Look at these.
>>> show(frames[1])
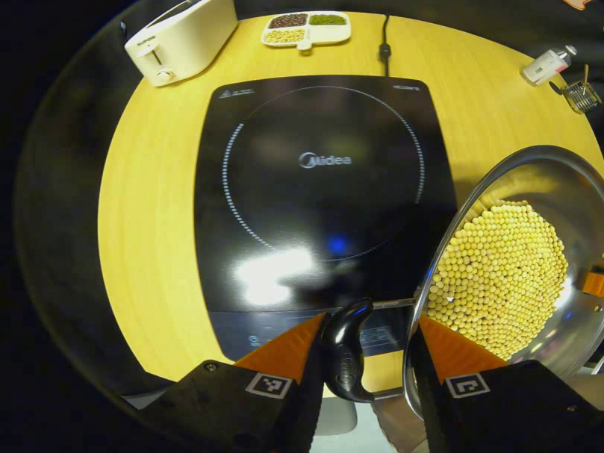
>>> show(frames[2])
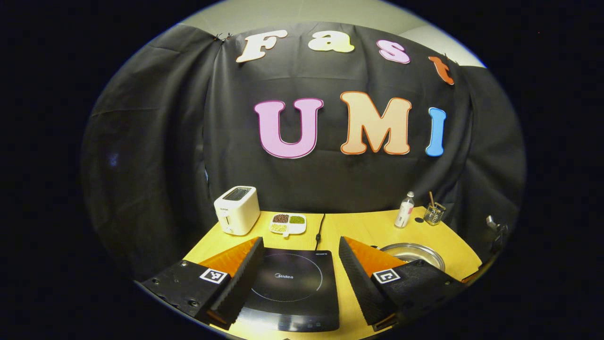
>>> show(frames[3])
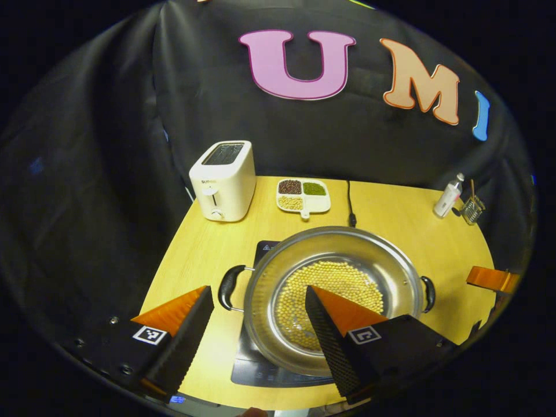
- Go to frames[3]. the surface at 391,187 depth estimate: 60.4 centimetres
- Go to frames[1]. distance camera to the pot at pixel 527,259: 13.5 centimetres
